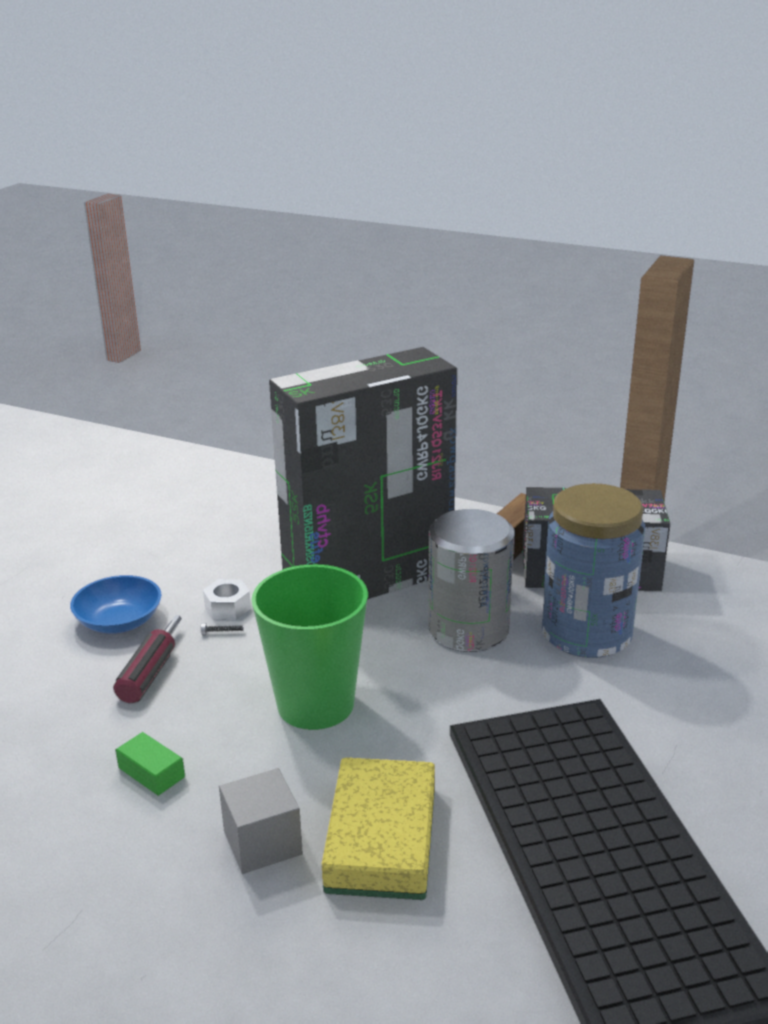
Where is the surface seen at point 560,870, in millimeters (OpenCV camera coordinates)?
(120, 244, 765)

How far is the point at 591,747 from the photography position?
868 mm

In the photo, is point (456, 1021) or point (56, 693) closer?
point (456, 1021)

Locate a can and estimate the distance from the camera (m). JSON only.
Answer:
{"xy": [470, 579], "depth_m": 0.963}

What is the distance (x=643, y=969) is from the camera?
0.69 meters

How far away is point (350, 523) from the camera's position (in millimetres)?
1030

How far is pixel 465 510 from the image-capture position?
39.60 inches

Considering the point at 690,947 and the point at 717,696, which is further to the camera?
the point at 717,696

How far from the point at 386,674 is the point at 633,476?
1.72 meters

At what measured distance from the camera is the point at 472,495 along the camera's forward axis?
127.26 inches

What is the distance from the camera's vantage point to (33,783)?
2.843 feet

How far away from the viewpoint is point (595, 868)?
76.2 cm

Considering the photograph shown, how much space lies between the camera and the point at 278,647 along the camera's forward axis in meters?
0.87

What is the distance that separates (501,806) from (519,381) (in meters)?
3.23

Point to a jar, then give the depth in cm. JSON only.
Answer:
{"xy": [592, 569], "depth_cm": 94.4}

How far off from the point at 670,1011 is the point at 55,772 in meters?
0.48

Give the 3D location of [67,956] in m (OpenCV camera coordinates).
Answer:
(-0.204, 0.287, 0.726)

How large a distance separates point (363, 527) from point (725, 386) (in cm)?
312.7

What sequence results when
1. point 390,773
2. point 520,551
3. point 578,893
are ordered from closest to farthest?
point 578,893
point 390,773
point 520,551
